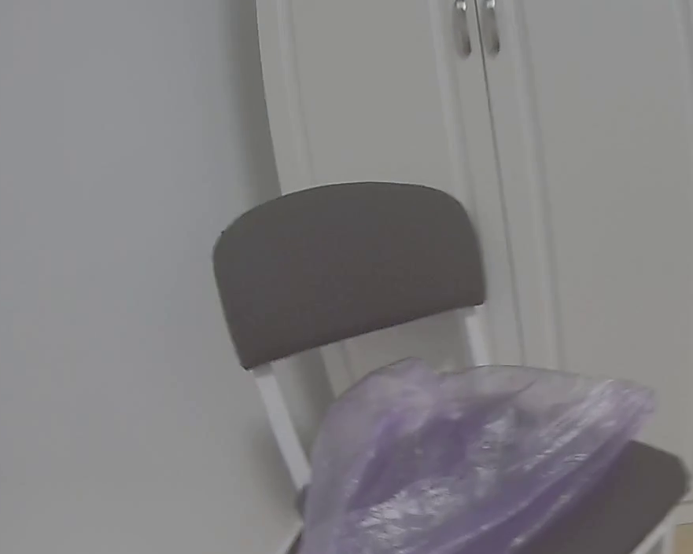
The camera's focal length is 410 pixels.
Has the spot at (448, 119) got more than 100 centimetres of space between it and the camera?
no
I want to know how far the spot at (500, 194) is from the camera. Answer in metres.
0.650 metres
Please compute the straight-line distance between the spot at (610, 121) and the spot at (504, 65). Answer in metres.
0.192 metres
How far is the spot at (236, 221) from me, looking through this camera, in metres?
0.543 metres
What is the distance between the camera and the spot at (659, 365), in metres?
0.566 metres
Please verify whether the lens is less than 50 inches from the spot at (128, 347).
yes
